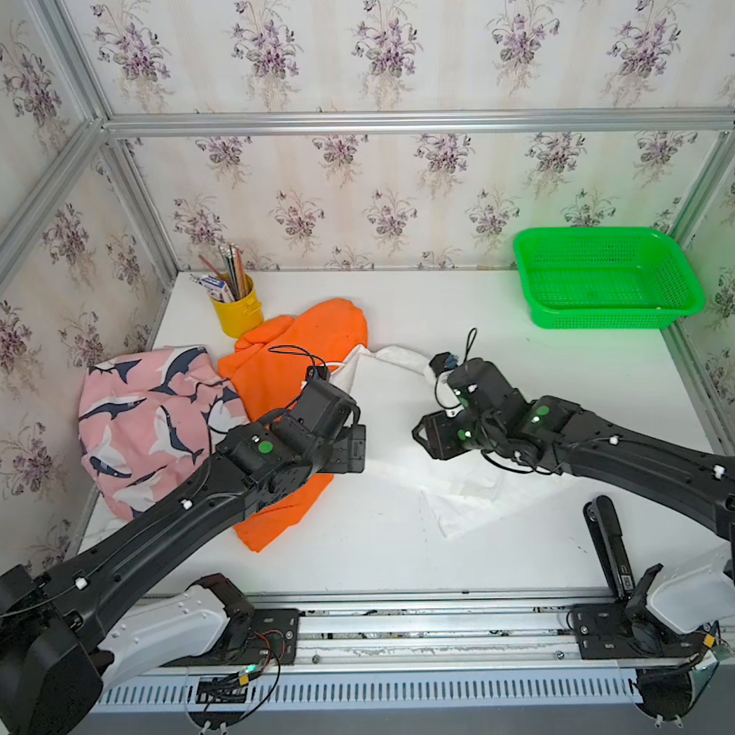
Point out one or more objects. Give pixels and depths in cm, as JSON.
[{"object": "green plastic basket", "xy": [574, 279], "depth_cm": 122.7}]
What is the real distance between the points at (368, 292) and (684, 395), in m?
0.725
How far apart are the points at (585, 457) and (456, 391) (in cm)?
17.4
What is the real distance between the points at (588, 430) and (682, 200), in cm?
80.0
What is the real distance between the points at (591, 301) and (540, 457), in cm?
67.8
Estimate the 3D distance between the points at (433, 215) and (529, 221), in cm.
22.5
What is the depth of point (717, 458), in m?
0.482
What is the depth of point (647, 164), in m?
1.077
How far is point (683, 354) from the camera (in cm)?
111.4
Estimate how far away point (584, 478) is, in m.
0.579
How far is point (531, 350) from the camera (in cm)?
111.0
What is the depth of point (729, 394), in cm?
105.0
